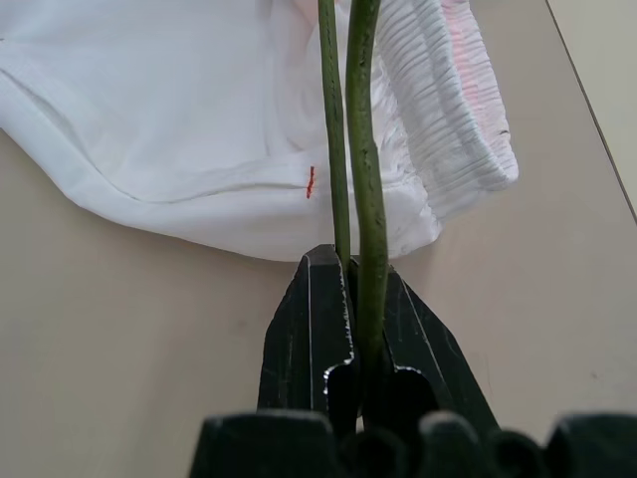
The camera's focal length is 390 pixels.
From the viewpoint of this photo, pixel (31,35) is 16.3 cm away.
From the look of it, pixel (86,50) is 16.9 cm from the camera.
Going straight from pixel (31,35) to pixel (17,40) covers 0.6 cm.
Pixel (66,114) has a depth from the camera of 15.8 cm.
The range from the camera to pixel (84,100) is 16.2 cm.
In the comparison between pixel (104,123) and pixel (350,318), the closer to the camera is pixel (350,318).
The distance from the camera to pixel (17,40) is 16.0 cm.
Between pixel (86,50) and pixel (66,114), the distance is 3.3 cm.
